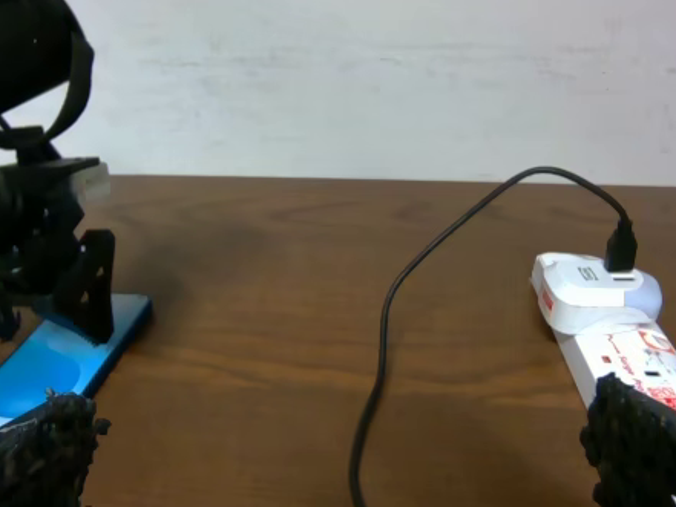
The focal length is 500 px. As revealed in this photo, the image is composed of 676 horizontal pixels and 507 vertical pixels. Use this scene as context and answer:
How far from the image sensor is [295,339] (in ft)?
1.203

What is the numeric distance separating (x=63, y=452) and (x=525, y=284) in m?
0.393

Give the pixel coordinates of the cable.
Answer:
(390,296)

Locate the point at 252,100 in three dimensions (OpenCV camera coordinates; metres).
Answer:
(-0.102, -0.183, 0.590)

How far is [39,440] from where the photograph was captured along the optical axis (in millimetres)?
79

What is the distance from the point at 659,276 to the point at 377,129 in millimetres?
328

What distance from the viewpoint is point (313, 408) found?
1.020 feet

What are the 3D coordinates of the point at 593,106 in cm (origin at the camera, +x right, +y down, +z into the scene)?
(28.5, -16.4, 55.7)

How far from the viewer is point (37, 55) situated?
0.246 meters

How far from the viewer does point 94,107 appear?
2.016 ft

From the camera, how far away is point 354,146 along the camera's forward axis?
1.993 ft

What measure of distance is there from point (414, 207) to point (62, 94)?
0.455m

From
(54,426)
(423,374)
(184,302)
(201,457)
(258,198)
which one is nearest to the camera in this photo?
(54,426)

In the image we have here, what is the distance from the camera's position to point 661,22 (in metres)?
0.510

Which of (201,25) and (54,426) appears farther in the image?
(201,25)

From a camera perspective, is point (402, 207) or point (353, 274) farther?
point (402, 207)

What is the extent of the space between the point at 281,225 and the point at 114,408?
25.7 cm

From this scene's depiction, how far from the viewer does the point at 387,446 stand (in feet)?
0.941

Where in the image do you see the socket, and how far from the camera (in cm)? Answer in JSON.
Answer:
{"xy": [639, 357], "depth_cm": 30.4}
